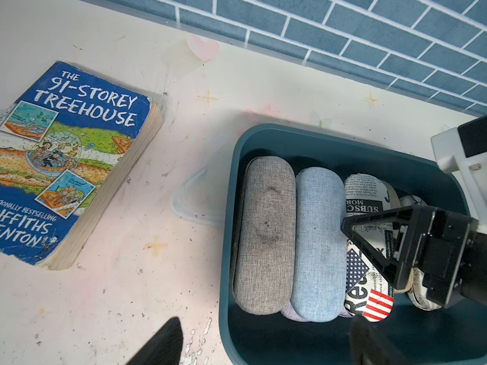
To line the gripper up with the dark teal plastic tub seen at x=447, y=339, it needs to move twenty-four centimetres to the right.
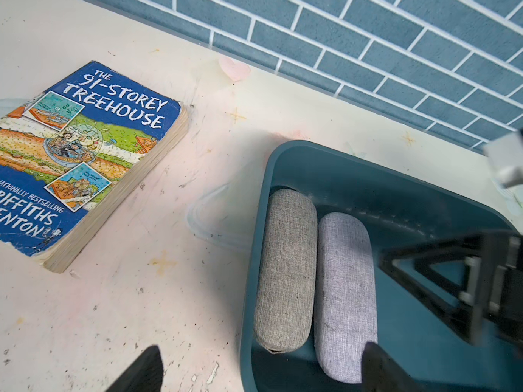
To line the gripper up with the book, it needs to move twenty centimetres to the left.
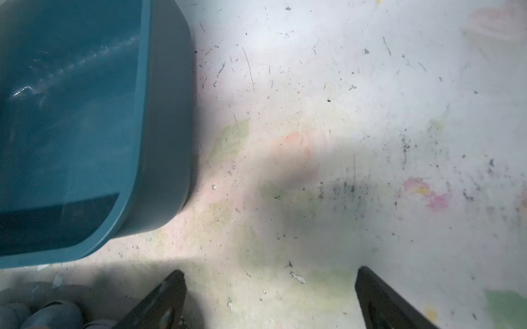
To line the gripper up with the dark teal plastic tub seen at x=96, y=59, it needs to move twenty-three centimetres to the left.
